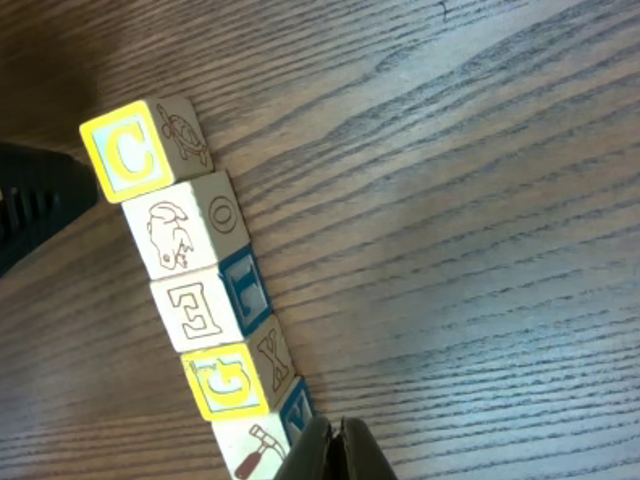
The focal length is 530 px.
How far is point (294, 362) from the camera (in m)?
0.223
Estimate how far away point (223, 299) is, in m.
0.188
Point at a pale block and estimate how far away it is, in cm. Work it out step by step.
Location: (185, 217)
Opposite edges: (136, 243), (238, 210)
Span in the image = √((238 - 136)² + (243 - 210)²) = 107 px
Actual span ≈ 3.9 cm
Distance from the camera = focal length × actual span / span in the image = 530 × 3.9 / 107 = 19.3 cm
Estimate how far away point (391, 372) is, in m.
0.213
